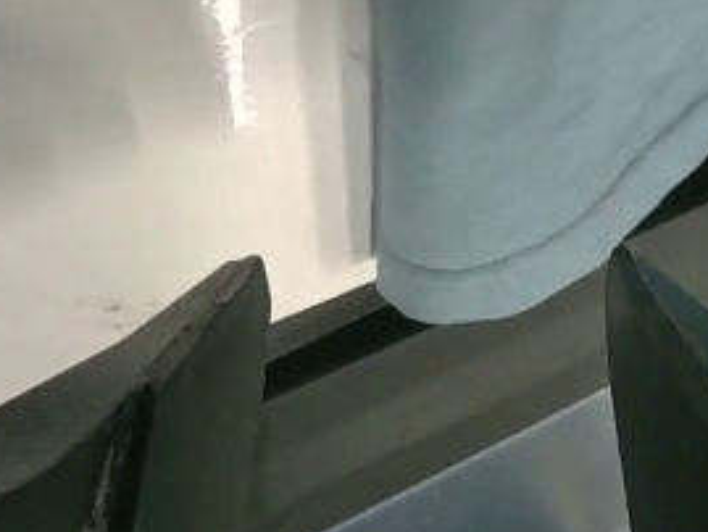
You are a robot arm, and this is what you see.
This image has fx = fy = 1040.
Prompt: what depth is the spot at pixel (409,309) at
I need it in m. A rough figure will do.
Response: Approximately 0.22 m.

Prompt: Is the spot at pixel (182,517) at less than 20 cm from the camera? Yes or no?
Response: yes

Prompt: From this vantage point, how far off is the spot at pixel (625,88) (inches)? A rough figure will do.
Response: The camera is 8 in from the spot at pixel (625,88).

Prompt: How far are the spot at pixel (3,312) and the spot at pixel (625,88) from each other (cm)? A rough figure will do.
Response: My estimate is 12 cm.

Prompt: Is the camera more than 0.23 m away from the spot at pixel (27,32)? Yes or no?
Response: no

